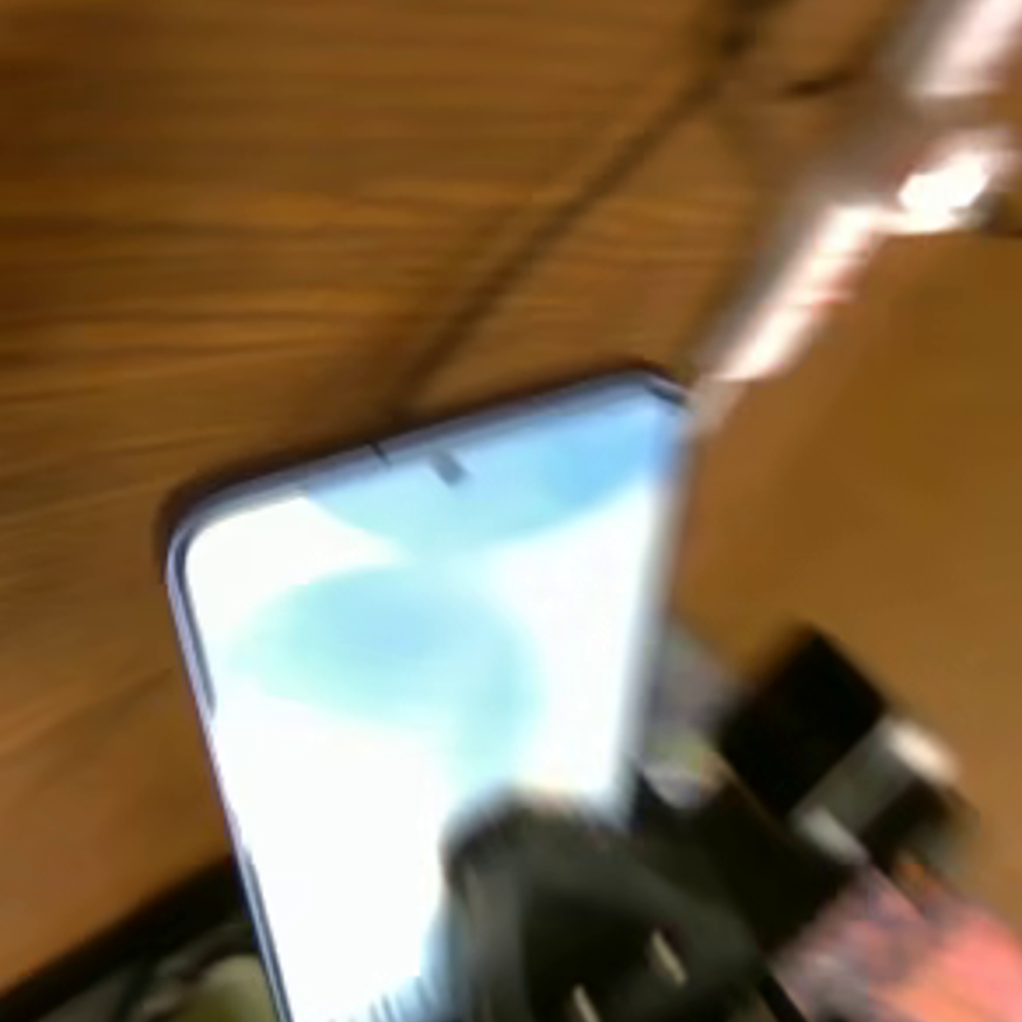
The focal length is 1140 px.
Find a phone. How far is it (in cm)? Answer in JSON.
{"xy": [418, 579], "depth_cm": 16.1}
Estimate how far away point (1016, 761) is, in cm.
95.4
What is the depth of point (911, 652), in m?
0.97
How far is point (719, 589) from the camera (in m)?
1.05
